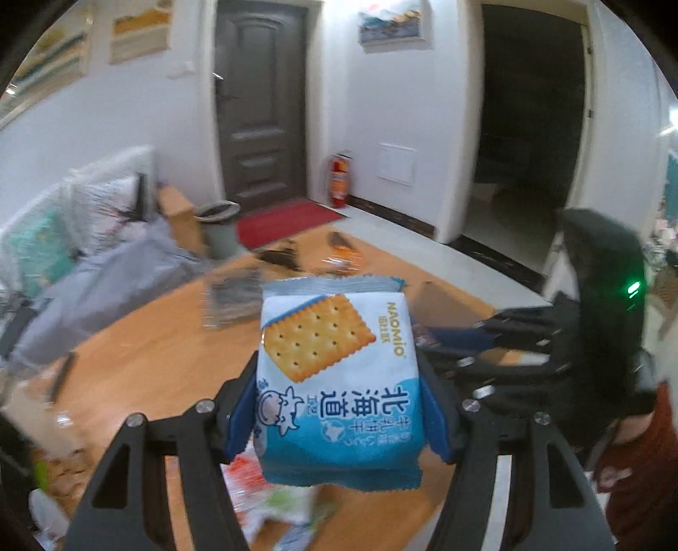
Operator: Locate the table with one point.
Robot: (140, 369)
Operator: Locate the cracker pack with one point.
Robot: (337, 382)
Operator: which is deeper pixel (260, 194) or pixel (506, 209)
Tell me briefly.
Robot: The more distant is pixel (506, 209).
